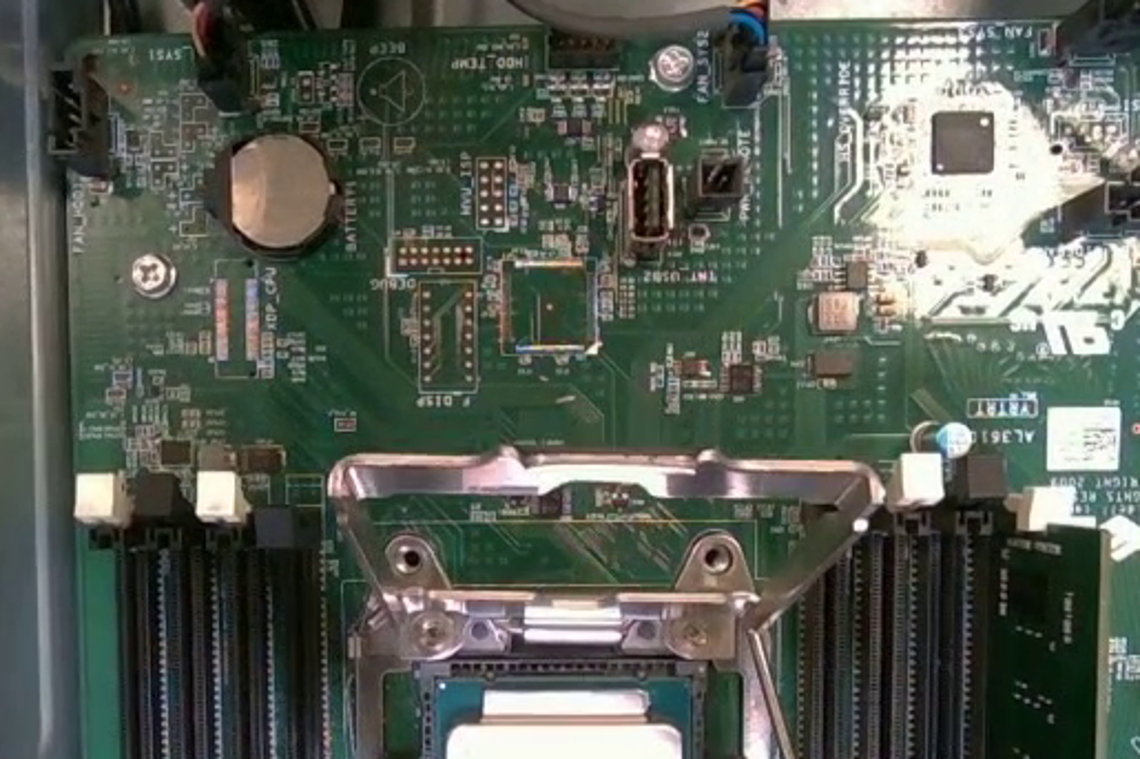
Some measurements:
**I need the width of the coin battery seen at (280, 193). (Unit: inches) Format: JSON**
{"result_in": 0.9}

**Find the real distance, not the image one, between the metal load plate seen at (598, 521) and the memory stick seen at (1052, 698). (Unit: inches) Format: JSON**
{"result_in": 3.1}

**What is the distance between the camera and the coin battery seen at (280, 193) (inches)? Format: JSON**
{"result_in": 6.1}

